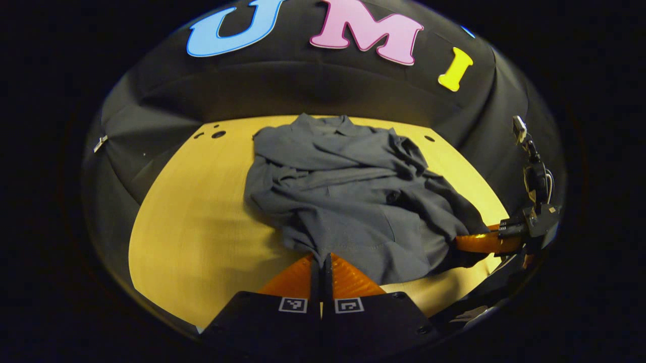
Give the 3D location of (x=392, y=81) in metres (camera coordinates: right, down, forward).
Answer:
(0.252, -0.424, 0.430)

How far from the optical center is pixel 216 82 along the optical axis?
338 millimetres

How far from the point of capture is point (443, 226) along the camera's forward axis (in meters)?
0.203

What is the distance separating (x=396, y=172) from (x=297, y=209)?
0.227 meters

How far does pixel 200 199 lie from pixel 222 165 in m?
0.119

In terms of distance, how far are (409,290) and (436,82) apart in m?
0.767

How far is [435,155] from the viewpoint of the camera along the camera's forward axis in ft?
1.466

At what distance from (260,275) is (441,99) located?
896 millimetres

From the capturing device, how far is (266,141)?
35.7 centimetres

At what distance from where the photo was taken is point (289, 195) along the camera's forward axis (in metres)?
0.258

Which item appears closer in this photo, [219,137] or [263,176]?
[263,176]

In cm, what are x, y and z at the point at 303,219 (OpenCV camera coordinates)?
(-2.6, 5.1, 20.9)

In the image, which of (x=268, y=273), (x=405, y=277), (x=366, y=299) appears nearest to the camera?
(x=366, y=299)

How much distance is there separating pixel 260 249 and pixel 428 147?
60.9 cm

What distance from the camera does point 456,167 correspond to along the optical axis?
0.409 metres

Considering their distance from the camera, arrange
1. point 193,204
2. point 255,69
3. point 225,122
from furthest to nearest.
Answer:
point 225,122, point 255,69, point 193,204

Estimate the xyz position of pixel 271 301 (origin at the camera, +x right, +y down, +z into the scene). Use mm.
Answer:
(-27, 70, 61)

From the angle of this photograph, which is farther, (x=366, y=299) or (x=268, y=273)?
(x=268, y=273)

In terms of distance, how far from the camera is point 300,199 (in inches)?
9.85

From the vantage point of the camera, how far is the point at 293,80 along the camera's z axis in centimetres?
41.5

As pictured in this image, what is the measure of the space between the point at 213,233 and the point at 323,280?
213 mm

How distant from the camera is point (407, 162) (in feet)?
1.067

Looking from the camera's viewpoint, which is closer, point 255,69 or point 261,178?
point 261,178
